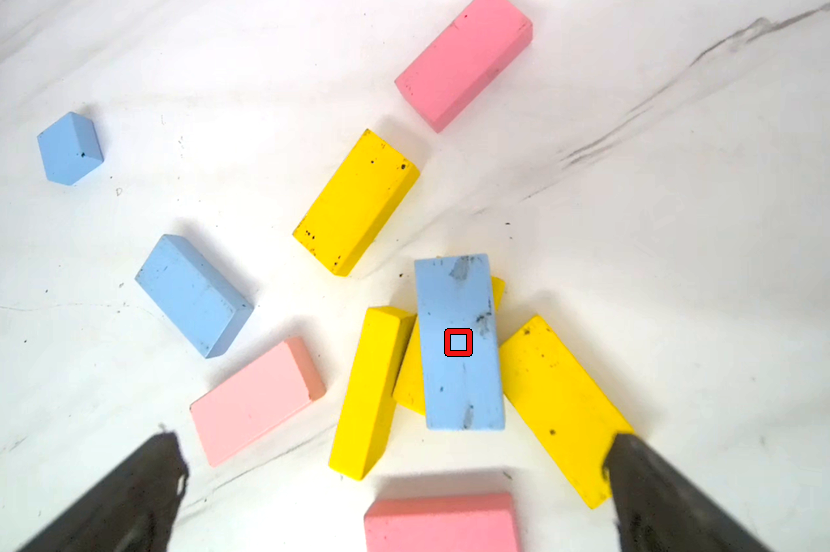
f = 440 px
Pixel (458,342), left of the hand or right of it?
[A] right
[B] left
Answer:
[A]
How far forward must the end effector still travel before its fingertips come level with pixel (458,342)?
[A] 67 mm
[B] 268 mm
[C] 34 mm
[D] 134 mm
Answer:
[A]
